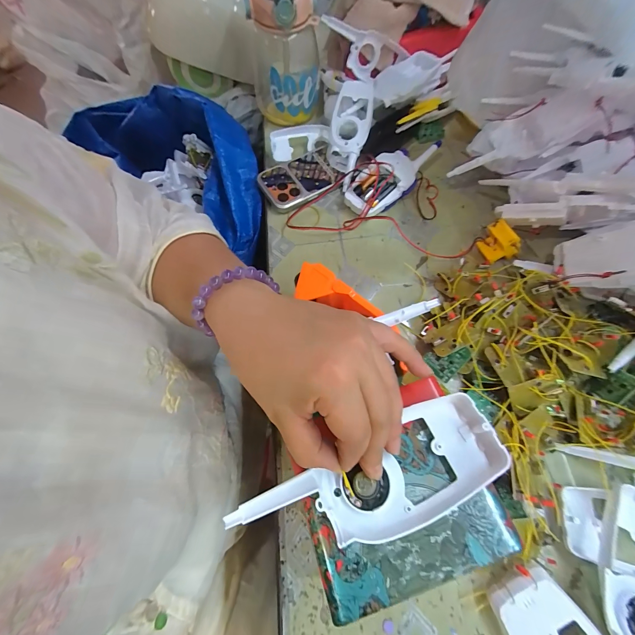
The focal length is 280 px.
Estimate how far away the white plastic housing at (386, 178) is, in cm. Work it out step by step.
Endpoints: (345, 204), (441, 142)
Actual span ~ 16.4 cm
Span in the image = sqrt((441 - 345)**2 + (204 - 142)**2) = 114 px
Depth = focal length * actual span / span in the image = 280 * 16.4 / 114 = 40.3 cm
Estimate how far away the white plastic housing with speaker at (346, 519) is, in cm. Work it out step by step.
Endpoints: (227, 528), (462, 392)
Actual span ~ 16.4 cm
Span in the image = sqrt((462 - 227)**2 + (528 - 392)**2) = 272 px
Depth = focal length * actual span / span in the image = 280 * 16.4 / 272 = 16.9 cm
